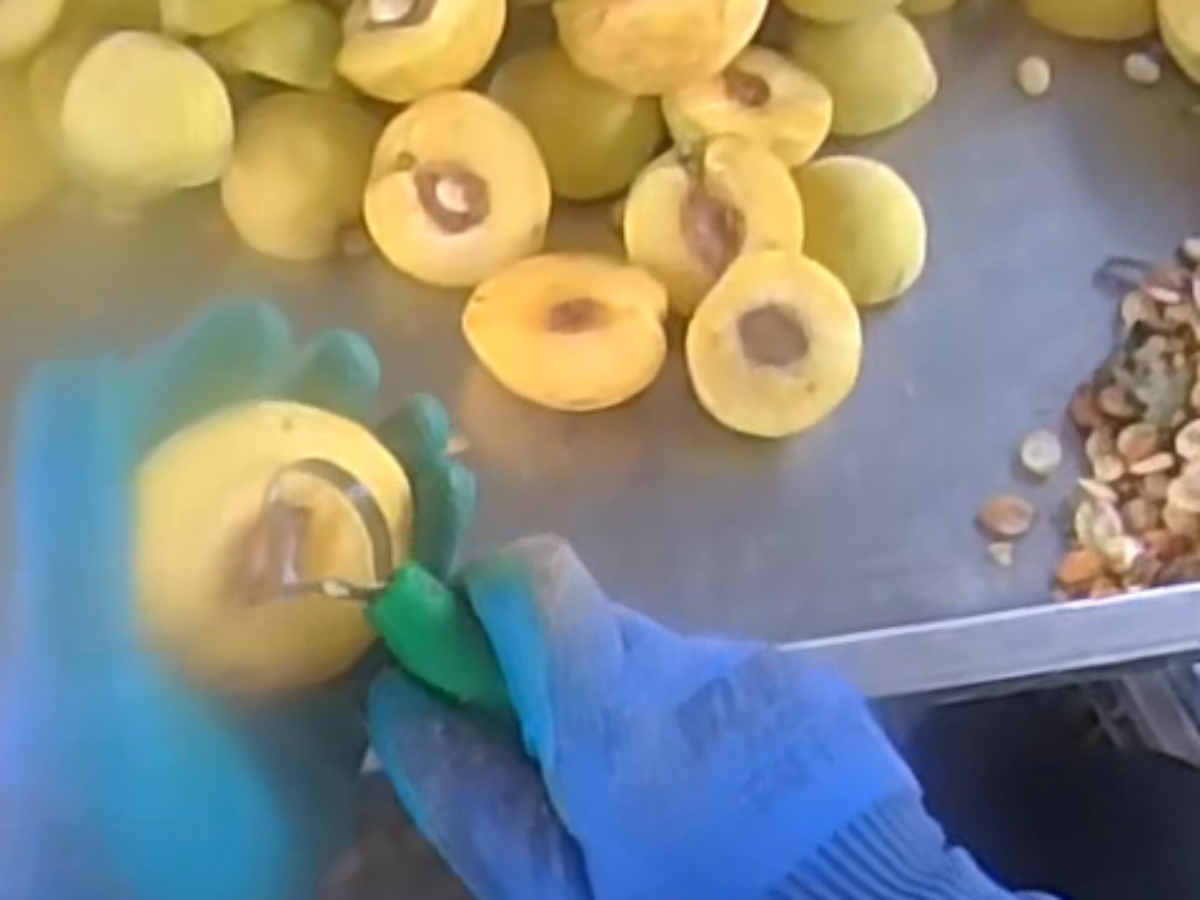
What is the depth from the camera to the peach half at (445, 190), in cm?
58.6
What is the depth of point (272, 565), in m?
0.328
